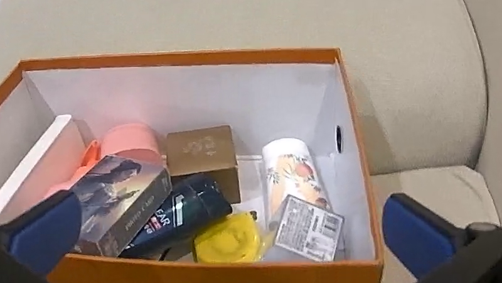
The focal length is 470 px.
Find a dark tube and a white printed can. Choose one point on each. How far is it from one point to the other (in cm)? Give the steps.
Dark tube: at (185, 214), depth ≈ 32.3 cm
White printed can: at (295, 177), depth ≈ 37.6 cm
Gap across the image ≈ 8.5 cm
Depth gap = 37.6 - 32.3 = 5.3 cm
Total distance = sqrt(gap across the image^2 + depth gap^2) = sqrt(8.5^2 + 5.3^2) = 10.0 cm
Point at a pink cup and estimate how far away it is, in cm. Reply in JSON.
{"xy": [132, 142], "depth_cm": 36.8}
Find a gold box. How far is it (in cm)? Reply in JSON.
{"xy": [204, 155], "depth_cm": 37.8}
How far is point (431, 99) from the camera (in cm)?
43.7
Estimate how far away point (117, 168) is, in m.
0.329
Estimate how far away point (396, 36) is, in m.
0.467
